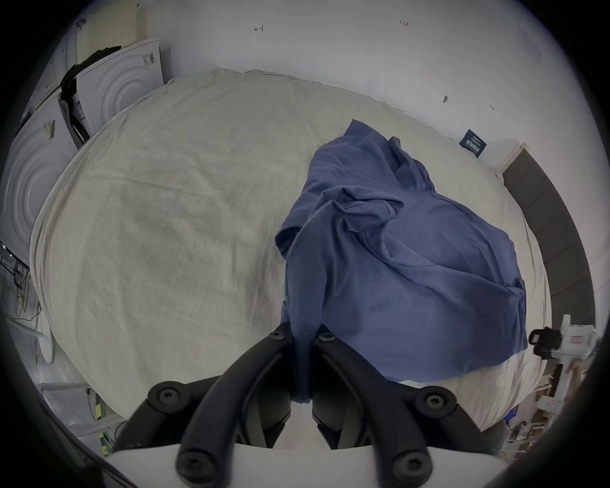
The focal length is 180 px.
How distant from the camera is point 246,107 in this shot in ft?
1.074

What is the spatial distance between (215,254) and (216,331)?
0.076 meters

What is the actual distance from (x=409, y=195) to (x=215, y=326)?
30.7 cm

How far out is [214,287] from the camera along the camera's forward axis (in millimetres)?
157

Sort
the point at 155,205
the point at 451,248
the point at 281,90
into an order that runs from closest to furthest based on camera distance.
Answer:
the point at 155,205 → the point at 451,248 → the point at 281,90

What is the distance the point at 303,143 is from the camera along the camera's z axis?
27.6 centimetres

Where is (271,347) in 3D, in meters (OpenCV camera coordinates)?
(-0.016, 0.048, 0.076)

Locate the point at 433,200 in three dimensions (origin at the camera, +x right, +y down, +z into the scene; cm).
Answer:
(22.9, -8.0, 26.4)

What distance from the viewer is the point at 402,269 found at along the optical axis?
183 millimetres

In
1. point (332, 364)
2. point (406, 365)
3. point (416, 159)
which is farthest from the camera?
point (416, 159)

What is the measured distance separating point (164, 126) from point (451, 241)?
0.606 m

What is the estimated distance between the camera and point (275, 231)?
0.194m

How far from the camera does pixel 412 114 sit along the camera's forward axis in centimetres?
66.0

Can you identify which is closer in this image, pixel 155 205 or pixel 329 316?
pixel 329 316

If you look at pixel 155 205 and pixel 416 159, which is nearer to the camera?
pixel 155 205

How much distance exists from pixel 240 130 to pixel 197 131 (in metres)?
0.090

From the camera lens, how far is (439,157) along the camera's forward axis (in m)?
0.403

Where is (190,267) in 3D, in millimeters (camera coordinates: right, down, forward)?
(-117, 23, 160)

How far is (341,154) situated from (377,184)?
71 mm

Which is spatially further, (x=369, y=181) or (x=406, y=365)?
(x=369, y=181)

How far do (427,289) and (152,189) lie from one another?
38.9 cm

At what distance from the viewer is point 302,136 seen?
287 millimetres

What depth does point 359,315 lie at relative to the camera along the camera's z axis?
0.156m
